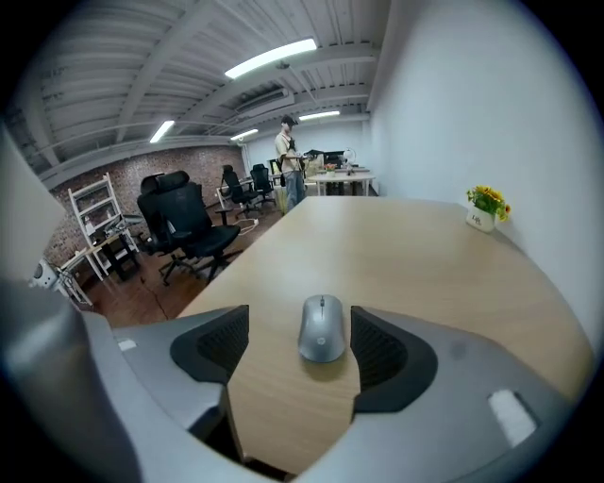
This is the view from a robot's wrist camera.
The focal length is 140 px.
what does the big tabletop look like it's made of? Light wood or wood laminate
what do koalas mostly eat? Koalas mostly eat eucalyptus leaves.
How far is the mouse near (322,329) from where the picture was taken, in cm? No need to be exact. 17
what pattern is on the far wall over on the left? A brick pattern
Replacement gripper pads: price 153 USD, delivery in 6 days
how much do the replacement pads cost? 153 USD
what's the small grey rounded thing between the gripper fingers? A computer mouse
